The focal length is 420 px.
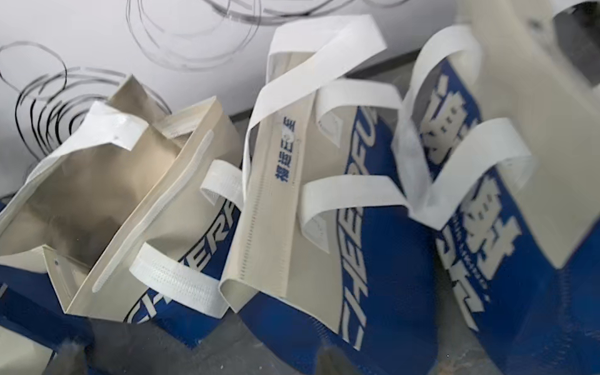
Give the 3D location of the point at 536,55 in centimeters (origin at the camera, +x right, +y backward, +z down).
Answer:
(12.3, -25.6, -6.9)

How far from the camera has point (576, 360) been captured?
15.60 inches

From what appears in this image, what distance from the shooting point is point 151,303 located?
363 millimetres

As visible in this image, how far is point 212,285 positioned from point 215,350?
0.669 feet

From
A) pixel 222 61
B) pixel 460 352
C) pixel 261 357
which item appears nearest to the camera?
pixel 460 352

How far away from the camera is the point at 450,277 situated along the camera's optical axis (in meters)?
0.405

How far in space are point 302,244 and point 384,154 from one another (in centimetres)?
13.6

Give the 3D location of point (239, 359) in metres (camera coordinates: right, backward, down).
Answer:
(-0.074, -0.498, 0.179)

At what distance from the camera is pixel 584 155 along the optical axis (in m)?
0.230

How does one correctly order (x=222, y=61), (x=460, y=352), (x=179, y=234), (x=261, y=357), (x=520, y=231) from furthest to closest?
1. (x=222, y=61)
2. (x=261, y=357)
3. (x=460, y=352)
4. (x=179, y=234)
5. (x=520, y=231)

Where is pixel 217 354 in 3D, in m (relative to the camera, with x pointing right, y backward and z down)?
(-0.102, -0.508, 0.180)

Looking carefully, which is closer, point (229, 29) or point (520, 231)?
point (520, 231)

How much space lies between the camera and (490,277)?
1.119 ft

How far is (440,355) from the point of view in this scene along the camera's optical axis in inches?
17.76

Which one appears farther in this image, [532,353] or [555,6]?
[532,353]

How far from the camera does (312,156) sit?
301 mm

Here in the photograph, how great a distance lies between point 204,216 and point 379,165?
15.2cm

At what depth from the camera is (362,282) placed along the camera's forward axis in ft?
1.065

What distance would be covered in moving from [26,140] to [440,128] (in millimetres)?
734

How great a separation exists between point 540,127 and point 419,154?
4.43 inches

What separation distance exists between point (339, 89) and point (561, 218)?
0.143 m

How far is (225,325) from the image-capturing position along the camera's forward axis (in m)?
0.522

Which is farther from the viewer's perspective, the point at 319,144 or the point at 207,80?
the point at 207,80
